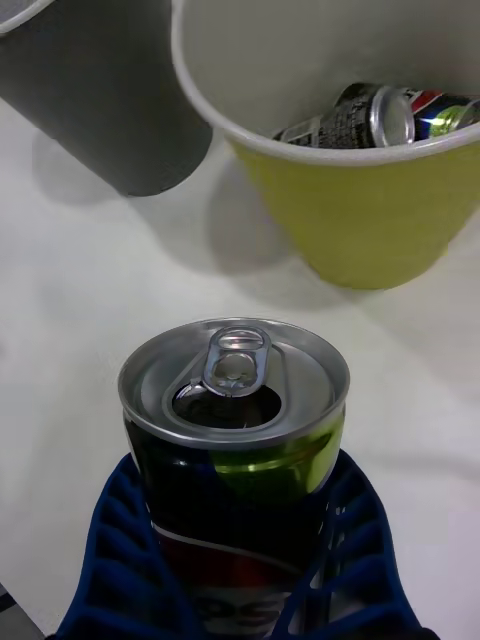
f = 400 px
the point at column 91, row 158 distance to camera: 40.6 cm
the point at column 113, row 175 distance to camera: 43.6 cm
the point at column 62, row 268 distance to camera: 48.1 cm
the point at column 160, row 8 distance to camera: 32.2 cm
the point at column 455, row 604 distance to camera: 28.1 cm
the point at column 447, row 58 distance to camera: 28.5 cm
